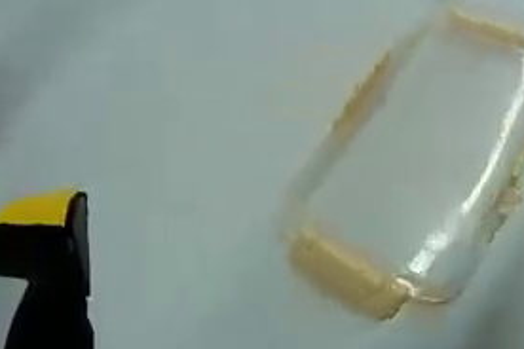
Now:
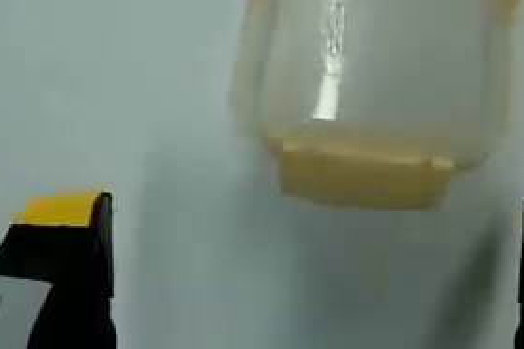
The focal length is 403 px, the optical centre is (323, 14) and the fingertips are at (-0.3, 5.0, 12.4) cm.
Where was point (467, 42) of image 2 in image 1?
[463, 216]
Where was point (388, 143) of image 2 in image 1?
[364, 257]
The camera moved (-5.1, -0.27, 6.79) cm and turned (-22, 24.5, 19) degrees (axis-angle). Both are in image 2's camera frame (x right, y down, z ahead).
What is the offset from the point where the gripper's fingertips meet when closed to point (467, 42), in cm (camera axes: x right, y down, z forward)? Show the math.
Same point in image 1: (463, 216)
Lens distortion: too large to triangulate
Estimated depth ≈ 16.1 cm
Right of the camera ≈ 6.1 cm
Down from the camera ≈ 1.2 cm
From the fingertips = (right, down, depth) - fingertips = (6.1, 1.2, 16.1) - (-0.3, 5.0, 12.4) = (6.4, -3.8, 3.7) cm
Between the fingers? no
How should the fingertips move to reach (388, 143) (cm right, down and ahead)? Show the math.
Same point in image 1: (364, 257)
Lens distortion: too large to triangulate
Estimated depth ≈ 14.7 cm
Right of the camera ≈ 2.5 cm
Down from the camera ≈ 4.9 cm
From the fingertips = (right, down, depth) - fingertips = (2.5, 4.9, 14.7) - (-0.3, 5.0, 12.4) = (2.8, -0.1, 2.3) cm
Between the fingers? no
